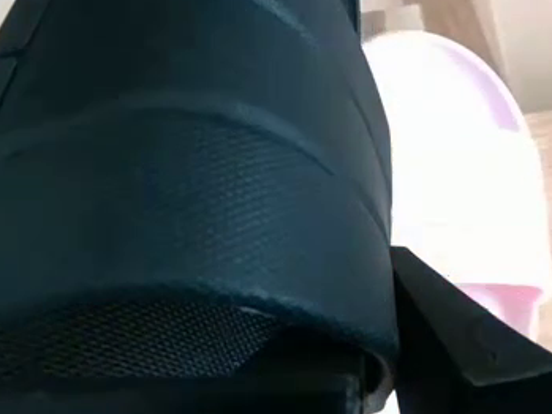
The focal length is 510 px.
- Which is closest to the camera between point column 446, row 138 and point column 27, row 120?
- point column 27, row 120
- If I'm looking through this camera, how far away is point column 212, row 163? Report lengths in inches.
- The camera is 3 inches from point column 212, row 163.
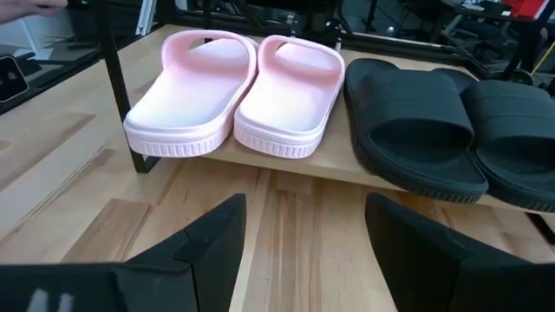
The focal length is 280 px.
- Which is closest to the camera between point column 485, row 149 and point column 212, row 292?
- point column 212, row 292
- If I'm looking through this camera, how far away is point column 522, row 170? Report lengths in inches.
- The camera is 9 inches from point column 522, row 170.
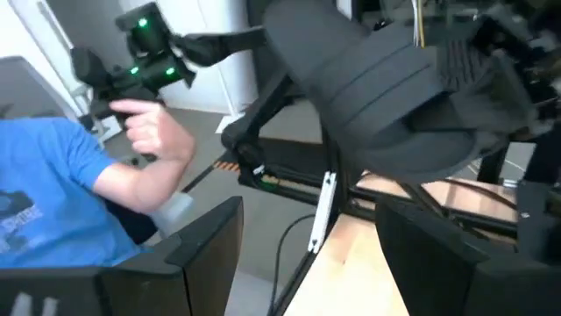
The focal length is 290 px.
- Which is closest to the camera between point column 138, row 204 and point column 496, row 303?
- point column 496, row 303
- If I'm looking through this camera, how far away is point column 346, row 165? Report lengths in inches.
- The camera is 21 inches from point column 346, row 165.
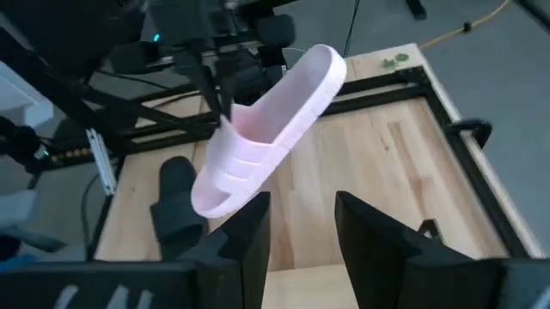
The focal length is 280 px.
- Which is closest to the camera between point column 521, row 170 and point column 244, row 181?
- point column 244, row 181
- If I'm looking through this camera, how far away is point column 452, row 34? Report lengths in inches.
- The camera is 80 inches from point column 452, row 34.
